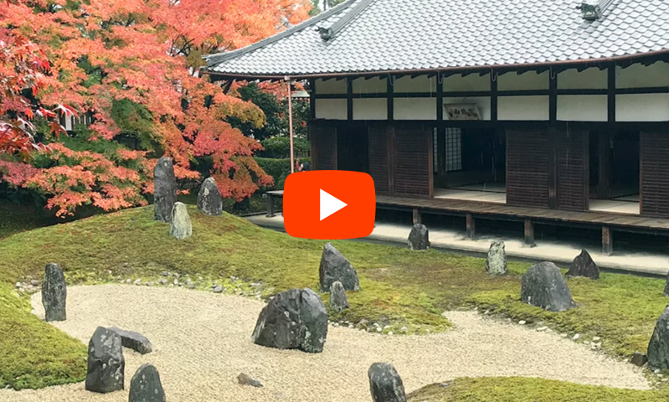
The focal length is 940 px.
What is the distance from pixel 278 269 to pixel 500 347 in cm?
577

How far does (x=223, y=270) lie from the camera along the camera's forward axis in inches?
709

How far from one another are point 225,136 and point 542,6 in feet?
28.7

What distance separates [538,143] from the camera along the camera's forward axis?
21.0 metres

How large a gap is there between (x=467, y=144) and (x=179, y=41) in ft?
27.8

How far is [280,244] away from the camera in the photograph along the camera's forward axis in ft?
68.1

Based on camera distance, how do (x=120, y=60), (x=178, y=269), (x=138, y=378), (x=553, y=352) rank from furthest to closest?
(x=120, y=60) > (x=178, y=269) > (x=553, y=352) > (x=138, y=378)

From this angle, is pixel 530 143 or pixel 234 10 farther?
pixel 234 10

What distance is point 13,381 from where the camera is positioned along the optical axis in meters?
11.7

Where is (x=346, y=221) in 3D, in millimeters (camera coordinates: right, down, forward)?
(235, 412, 18890)

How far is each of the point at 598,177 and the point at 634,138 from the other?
3321 mm

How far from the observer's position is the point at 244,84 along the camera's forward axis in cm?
2849

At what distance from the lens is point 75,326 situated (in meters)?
14.7

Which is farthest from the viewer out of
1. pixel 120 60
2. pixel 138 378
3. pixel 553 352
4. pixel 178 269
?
pixel 120 60

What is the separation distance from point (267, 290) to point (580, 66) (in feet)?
26.4

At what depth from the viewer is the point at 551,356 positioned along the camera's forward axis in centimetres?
1283

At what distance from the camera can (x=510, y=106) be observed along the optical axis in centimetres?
2144

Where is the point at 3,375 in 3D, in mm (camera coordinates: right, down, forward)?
(-4180, 2206, 11847)

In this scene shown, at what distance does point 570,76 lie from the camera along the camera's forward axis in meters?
20.4

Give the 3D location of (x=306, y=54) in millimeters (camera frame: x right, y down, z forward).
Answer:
(-717, -3809, 24392)

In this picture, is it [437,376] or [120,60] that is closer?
[437,376]

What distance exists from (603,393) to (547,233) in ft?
36.5
